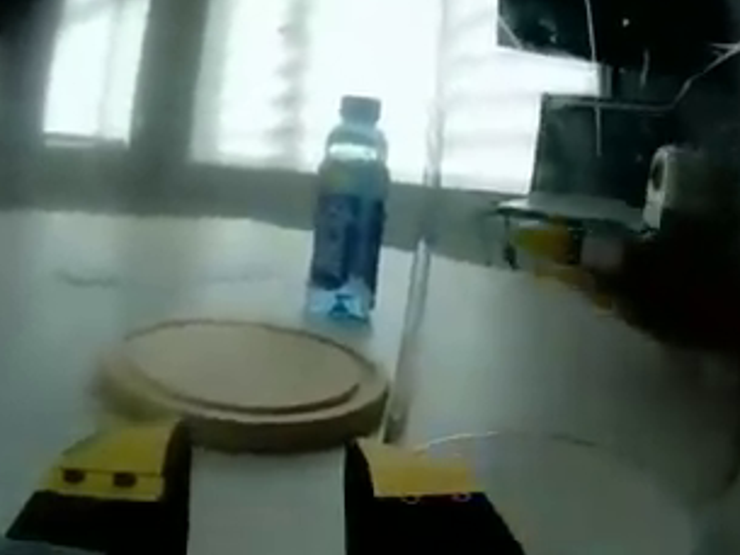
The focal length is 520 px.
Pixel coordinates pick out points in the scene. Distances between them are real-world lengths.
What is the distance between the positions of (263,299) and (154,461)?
47.9cm

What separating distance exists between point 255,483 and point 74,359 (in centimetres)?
16.8

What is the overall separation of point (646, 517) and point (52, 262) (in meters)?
0.64

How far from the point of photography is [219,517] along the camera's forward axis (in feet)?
0.57

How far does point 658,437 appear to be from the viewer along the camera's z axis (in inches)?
10.99

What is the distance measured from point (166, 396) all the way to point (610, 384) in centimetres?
33.3

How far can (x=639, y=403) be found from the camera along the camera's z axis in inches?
13.42

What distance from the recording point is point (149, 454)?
0.10 metres

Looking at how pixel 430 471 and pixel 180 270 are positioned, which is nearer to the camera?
pixel 430 471

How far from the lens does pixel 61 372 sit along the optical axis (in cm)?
26.3

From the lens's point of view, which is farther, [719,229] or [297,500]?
[719,229]

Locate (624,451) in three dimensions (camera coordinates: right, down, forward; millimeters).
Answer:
(150, 104, 261)

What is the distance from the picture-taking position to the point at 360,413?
0.26 m

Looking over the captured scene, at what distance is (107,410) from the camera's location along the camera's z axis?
0.775 feet

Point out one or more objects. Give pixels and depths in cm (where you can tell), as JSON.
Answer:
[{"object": "glass dome", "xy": [605, 134]}, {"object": "bottle", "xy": [345, 212], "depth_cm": 47.2}]

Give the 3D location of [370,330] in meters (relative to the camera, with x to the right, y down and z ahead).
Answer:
(0.001, 0.051, 0.490)

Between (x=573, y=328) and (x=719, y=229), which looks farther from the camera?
(x=573, y=328)

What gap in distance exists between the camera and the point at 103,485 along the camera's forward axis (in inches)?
3.28
